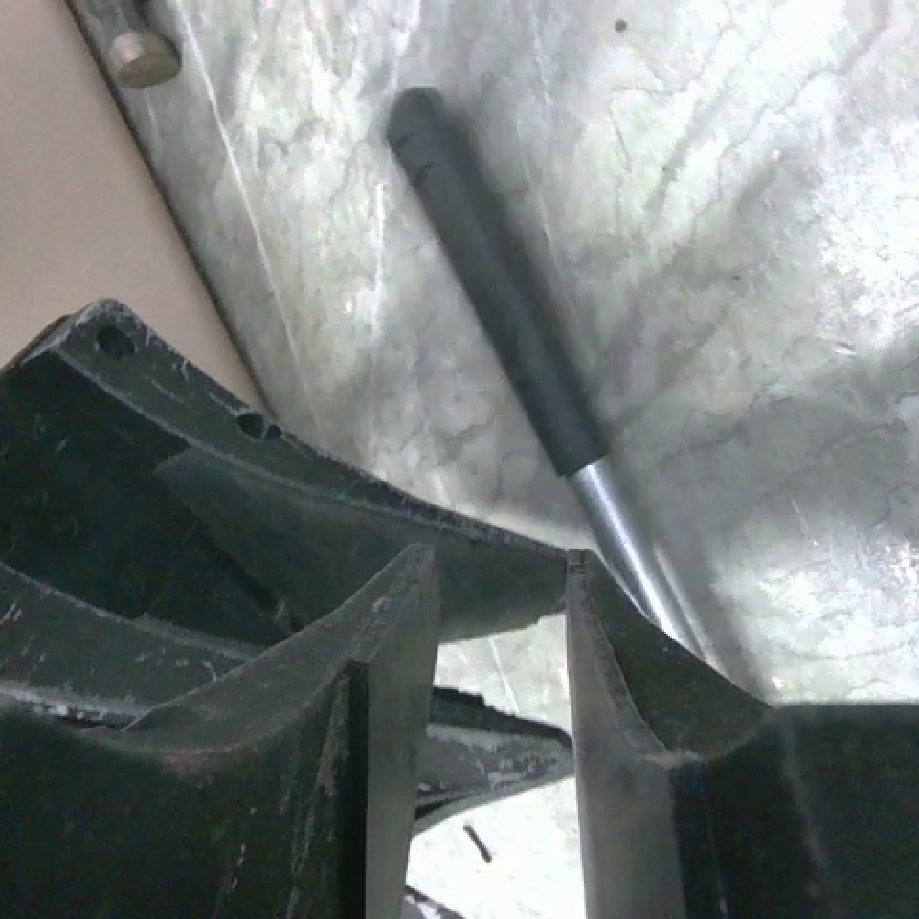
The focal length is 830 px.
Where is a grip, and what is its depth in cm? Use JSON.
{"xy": [500, 307], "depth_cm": 17.1}
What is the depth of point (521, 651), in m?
0.241
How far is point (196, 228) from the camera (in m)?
0.306
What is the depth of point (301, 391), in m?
0.290
